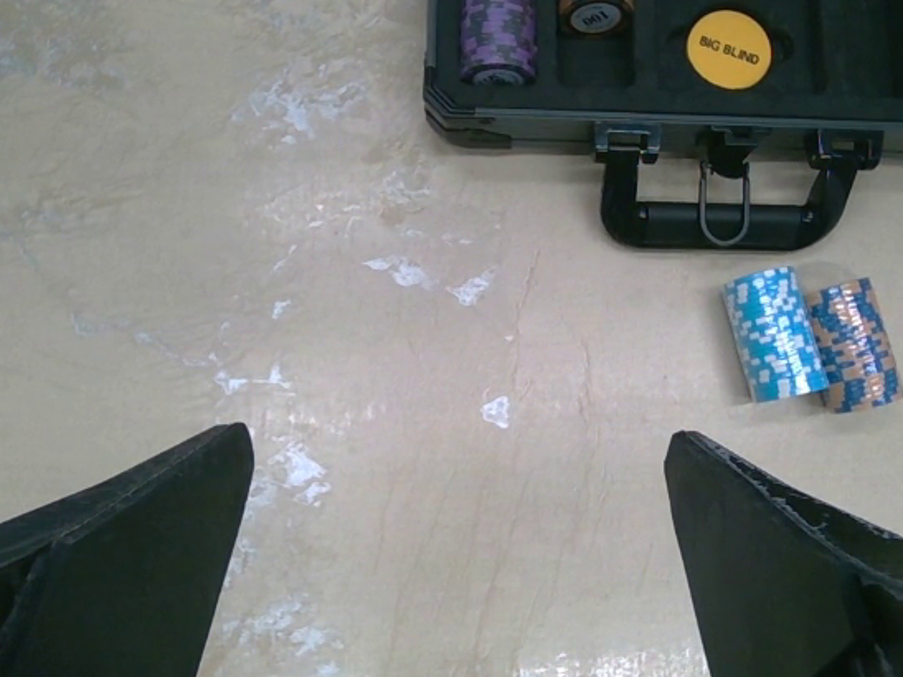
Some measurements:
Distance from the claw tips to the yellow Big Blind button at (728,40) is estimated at 339 mm.
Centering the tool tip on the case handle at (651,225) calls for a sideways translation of 95 mm right.
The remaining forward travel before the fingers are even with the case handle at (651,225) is 223 mm.
